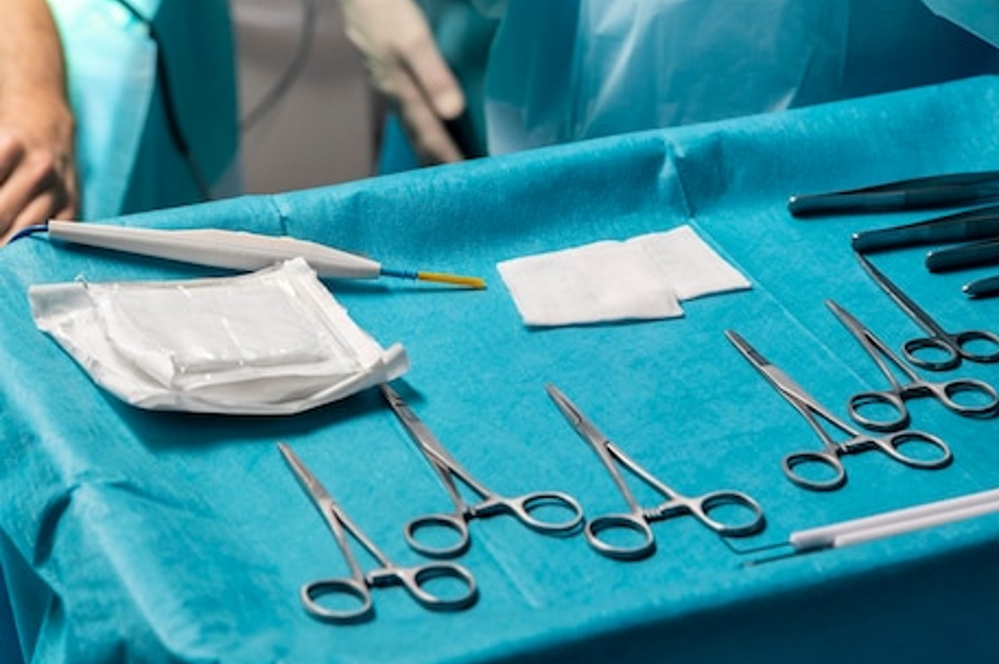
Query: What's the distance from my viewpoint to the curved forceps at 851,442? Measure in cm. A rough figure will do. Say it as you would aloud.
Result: One hundred two centimetres.
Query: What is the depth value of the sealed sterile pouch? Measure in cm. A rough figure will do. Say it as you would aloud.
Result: One hundred five centimetres.
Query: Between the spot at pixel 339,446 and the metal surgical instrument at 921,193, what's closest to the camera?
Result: The spot at pixel 339,446.
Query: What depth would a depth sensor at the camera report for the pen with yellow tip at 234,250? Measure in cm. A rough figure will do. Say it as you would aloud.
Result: One hundred twelve centimetres.
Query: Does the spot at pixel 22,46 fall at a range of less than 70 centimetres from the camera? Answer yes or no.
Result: No.
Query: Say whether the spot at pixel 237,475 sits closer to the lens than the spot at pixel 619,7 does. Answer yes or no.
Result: Yes.
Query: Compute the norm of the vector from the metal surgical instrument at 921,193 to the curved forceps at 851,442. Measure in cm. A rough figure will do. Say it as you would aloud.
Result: Twenty centimetres.
